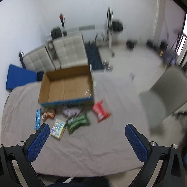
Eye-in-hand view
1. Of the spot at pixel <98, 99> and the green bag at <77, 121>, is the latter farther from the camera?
Nope
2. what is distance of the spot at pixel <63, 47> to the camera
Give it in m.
0.995 m, roughly.
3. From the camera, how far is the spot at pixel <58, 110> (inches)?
Around 20.9 in.
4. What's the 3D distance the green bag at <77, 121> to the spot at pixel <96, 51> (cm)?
Around 163.1 cm.
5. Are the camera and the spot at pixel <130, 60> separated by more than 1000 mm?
Yep
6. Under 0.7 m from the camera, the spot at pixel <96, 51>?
Nope
